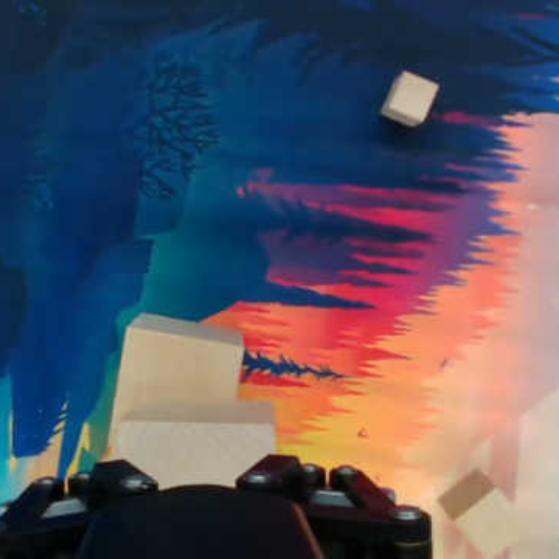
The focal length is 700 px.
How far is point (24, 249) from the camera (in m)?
0.401
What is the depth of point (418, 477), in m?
0.407
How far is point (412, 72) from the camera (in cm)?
38.7
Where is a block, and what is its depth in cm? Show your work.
Pixel: (415, 90)
Opposite edges: (400, 121), (420, 76)
Size in the image = √((420 − 400)² + (121 − 76)²) = 49 px
Actual size ≈ 2.5 cm
Depth = focal length × actual size ÷ size in the image = 700 × 2.5 ÷ 49 = 35.7 cm
